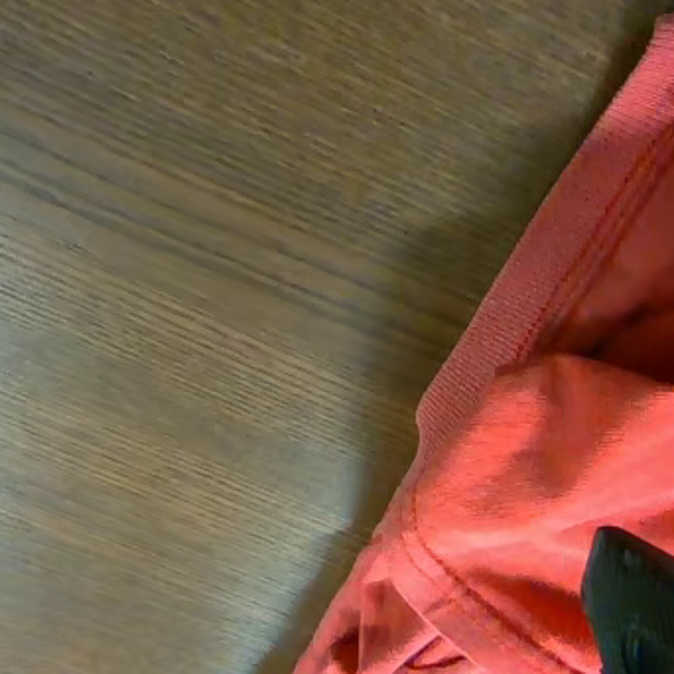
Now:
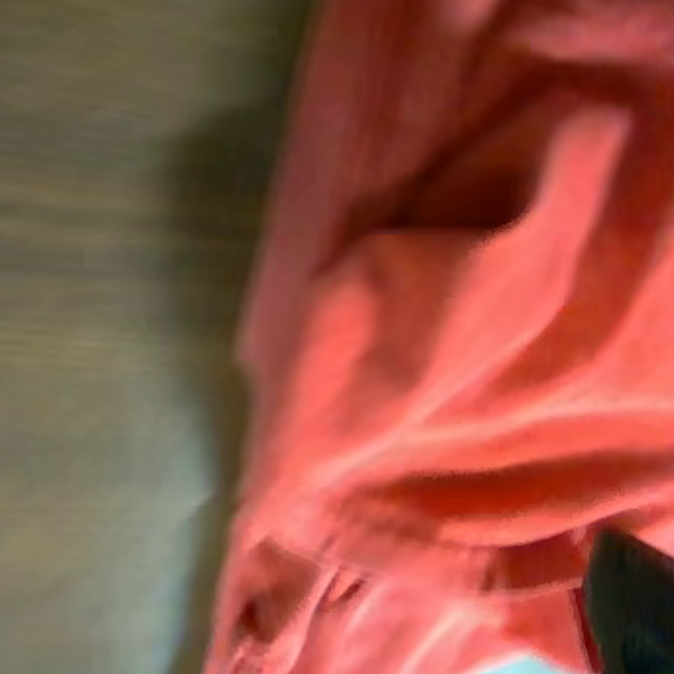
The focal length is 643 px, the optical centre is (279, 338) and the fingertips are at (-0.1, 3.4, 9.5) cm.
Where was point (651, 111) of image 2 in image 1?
out of view
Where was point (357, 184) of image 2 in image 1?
[564, 307]
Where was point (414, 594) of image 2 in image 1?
out of view
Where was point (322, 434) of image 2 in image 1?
[460, 507]
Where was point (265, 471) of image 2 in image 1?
[400, 520]
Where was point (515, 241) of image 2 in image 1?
out of view
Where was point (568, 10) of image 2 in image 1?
out of view
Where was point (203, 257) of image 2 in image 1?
[416, 328]
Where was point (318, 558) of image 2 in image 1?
[422, 617]
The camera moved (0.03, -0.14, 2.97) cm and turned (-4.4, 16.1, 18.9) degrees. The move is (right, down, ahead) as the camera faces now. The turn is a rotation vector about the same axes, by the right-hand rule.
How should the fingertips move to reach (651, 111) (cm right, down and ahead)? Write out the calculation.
Same point in image 1: out of view, so can't triangulate
Depth by eye: about 15.7 cm
Right of the camera = (x - centre x) * depth / focal length = (651 - 279) * 15.7 / 643 = 9.1 cm
Down from the camera = (y - centre y) * depth / focal length = (111 - 338) * 15.7 / 643 = -5.5 cm
Offset = (right, down, depth) - fingertips = (9.1, -5.5, 15.7) - (-0.1, 3.4, 9.5) = (9.2, -8.9, 6.2) cm
Between the fingers? no
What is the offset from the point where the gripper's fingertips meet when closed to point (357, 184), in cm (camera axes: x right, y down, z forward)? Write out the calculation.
Same point in image 1: (564, 307)
Lens distortion: small
Corrected for the turn = (564, 307) rotated by (4.4, -16.1, -18.9) degrees = (341, 205)
Disparity in y = 205 - 184 = 21 px
Pixels from centre = 205 - 338 = -133 px
Depth = (focal length * move down - pixels from centre * move ahead) / disparity = (643 * (-0.14) - (-133) * 2.97) / 21 = (-90.02 - (-395.01)) / 21 = 304.99 / 21 = 14.5 cm
Right of the camera = (x - centre x) * depth / focal length = (357 - 279) * 14.5 / 643 = 1.8 cm
Down from the camera = (y - centre y) * depth / focal length = (184 - 338) * 14.5 / 643 = -3.5 cm
Offset = (right, down, depth) - fingertips = (1.8, -3.5, 14.5) - (-0.1, 3.4, 9.5) = (1.9, -6.9, 5.0) cm
Between the fingers? no
